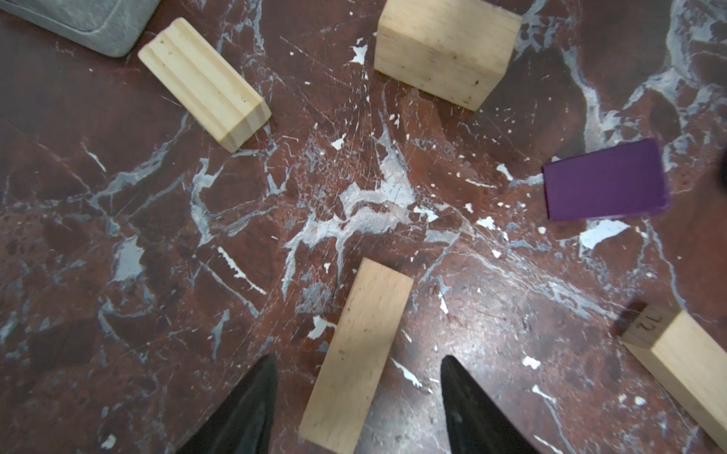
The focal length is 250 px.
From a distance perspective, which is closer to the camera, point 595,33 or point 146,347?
point 146,347

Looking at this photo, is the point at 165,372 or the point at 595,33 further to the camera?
the point at 595,33

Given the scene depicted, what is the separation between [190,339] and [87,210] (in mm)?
82

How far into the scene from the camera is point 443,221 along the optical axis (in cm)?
13.4

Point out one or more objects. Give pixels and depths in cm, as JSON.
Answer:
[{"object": "purple block", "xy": [604, 181], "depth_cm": 12.0}, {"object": "table", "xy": [137, 255], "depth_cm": 12.8}]

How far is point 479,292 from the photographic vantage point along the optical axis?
130 millimetres

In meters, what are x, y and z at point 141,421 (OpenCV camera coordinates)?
(-0.104, 0.086, 0.120)

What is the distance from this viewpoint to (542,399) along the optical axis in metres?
0.125

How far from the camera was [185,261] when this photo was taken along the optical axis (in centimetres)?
12.8

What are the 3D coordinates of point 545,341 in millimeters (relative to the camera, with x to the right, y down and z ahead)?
(92, 54, 128)

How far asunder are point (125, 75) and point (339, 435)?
202 mm

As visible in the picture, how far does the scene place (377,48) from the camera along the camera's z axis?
12.7 cm

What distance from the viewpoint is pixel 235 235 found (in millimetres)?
130

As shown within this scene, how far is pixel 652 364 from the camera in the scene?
0.122 metres

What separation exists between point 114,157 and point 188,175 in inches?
1.57

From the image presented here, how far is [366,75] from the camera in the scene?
142mm

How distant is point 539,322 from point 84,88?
0.266m
